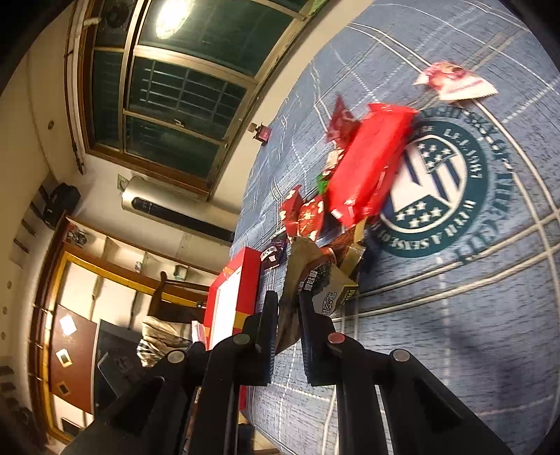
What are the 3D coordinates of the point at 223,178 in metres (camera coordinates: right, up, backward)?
(-0.609, 0.608, -1.979)

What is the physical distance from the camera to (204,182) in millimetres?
2183

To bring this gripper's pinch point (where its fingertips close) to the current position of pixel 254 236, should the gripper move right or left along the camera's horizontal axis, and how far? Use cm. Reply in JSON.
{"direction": "left", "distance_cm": 6.6}

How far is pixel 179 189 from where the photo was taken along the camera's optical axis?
6.897ft

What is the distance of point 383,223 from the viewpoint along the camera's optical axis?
0.155 metres

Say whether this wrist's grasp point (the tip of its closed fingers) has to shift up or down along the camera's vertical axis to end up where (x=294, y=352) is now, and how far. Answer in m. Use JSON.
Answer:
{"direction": "down", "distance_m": 0.077}

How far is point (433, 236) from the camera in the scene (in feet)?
0.366

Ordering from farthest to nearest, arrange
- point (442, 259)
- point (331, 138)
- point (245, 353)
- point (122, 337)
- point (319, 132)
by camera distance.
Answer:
point (122, 337) → point (319, 132) → point (331, 138) → point (442, 259) → point (245, 353)

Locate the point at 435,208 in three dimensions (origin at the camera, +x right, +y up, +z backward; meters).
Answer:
(0.097, 0.021, -0.115)

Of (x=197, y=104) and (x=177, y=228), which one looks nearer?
(x=197, y=104)

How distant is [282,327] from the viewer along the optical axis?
0.111 meters

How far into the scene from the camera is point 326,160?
26.4 cm

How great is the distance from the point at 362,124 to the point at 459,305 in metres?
0.160

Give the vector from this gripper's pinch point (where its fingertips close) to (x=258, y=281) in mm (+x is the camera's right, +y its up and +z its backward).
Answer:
(-47, -30, -218)

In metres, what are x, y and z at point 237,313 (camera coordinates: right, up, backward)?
(-0.072, -0.106, -0.299)

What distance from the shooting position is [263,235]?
0.398 meters

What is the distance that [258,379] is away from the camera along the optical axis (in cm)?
6.4

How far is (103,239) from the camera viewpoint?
5.469 ft

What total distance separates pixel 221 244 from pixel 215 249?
0.092 meters

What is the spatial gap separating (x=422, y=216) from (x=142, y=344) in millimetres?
1052

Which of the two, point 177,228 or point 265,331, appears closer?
point 265,331

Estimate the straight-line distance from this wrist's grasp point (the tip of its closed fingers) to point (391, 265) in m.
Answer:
0.075

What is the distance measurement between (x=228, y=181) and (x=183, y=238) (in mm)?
794

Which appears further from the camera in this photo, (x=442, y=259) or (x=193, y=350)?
(x=442, y=259)

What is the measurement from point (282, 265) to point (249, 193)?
0.384 meters

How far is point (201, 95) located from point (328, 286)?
6.370 ft

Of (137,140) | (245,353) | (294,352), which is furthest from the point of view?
(137,140)
